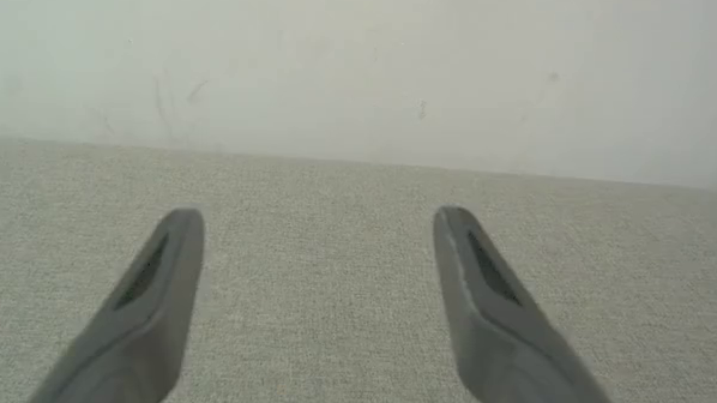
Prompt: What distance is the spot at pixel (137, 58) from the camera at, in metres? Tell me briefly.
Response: About 0.577 m from the camera.

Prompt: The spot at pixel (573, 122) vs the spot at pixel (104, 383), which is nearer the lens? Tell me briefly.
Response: That's the spot at pixel (104, 383).

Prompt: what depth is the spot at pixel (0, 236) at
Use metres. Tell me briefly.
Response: About 0.333 m from the camera.

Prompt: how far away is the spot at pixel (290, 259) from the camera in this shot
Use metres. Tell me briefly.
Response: That's 0.339 m.

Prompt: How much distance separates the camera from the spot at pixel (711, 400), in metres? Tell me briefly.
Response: 0.284 m.

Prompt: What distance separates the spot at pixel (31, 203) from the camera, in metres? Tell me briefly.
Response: That's 0.366 m.

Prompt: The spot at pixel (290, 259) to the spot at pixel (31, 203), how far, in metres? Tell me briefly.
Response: I get 0.173 m.

